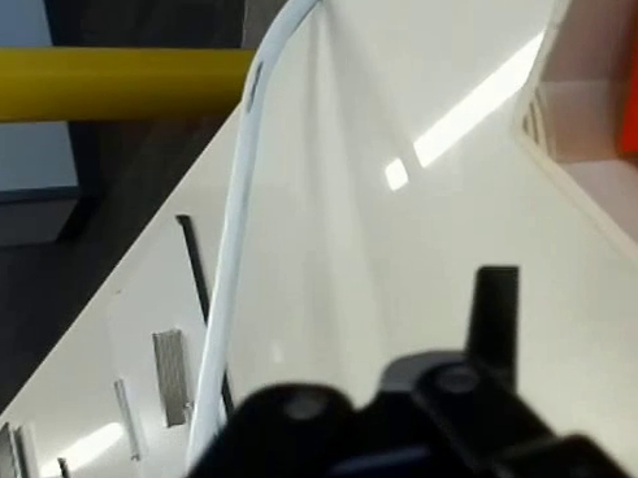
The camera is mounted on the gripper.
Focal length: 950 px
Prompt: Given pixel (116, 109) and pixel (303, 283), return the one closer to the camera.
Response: Pixel (303, 283) is closest.

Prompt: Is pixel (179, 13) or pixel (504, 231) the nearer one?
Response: Pixel (504, 231), it seems.

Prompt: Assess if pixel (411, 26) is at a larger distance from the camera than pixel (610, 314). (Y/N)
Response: Y.

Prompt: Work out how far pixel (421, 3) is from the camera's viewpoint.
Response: Pixel (421, 3) sits about 369 millimeters away.

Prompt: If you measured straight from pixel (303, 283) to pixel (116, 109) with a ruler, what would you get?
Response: The distance is about 469 millimeters.

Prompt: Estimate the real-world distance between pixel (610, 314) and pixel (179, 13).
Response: I'd say 3124 millimeters.

